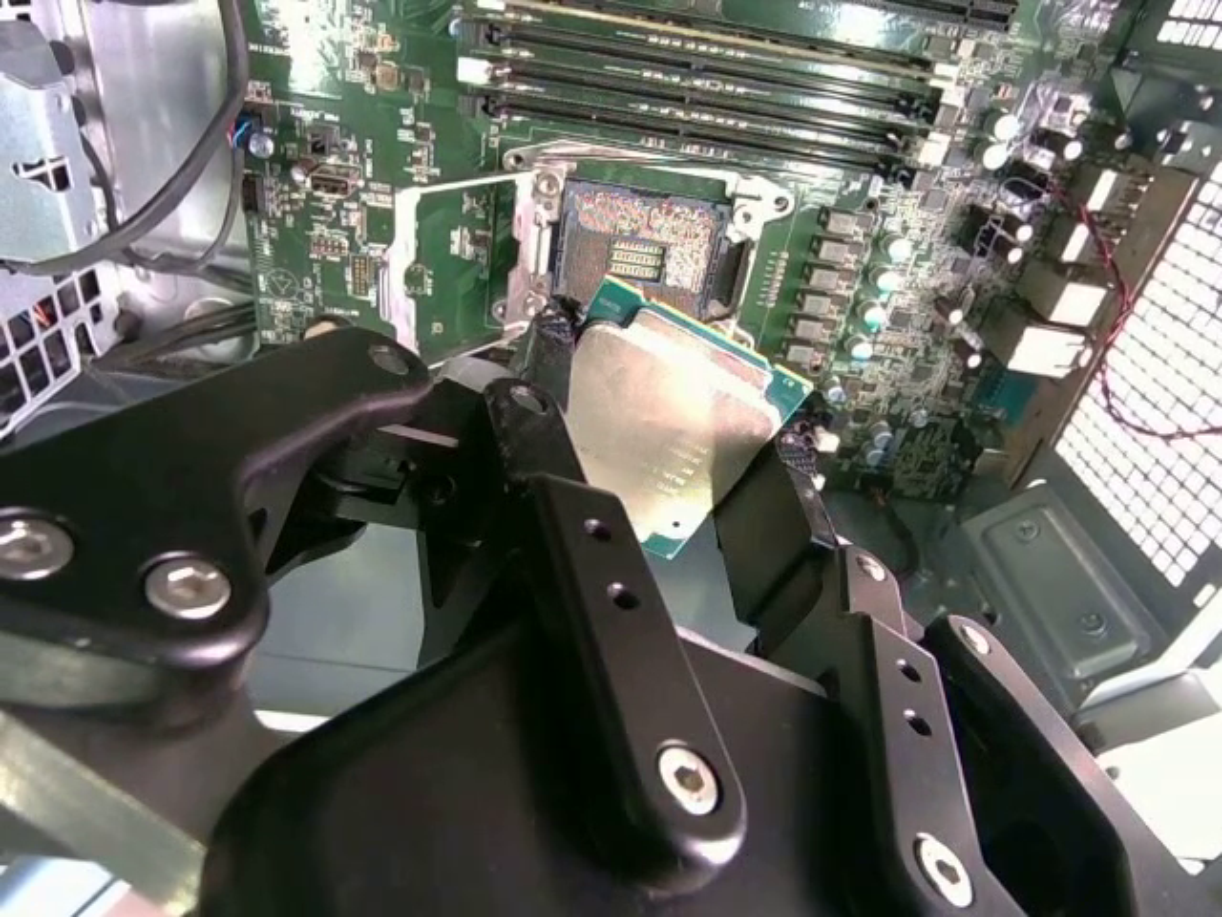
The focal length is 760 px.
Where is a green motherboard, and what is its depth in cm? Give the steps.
Pixel: (821, 176)
Edge pixels: (252, 249), (1047, 249)
Apparent size = 1047 - 252 = 795 px
Real size ~ 29.3 cm
Distance = focal length * real size / apparent size = 760 * 29.3 / 795 = 28.0 cm
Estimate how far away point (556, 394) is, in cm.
13.0
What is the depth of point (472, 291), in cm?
28.8
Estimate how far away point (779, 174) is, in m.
0.262
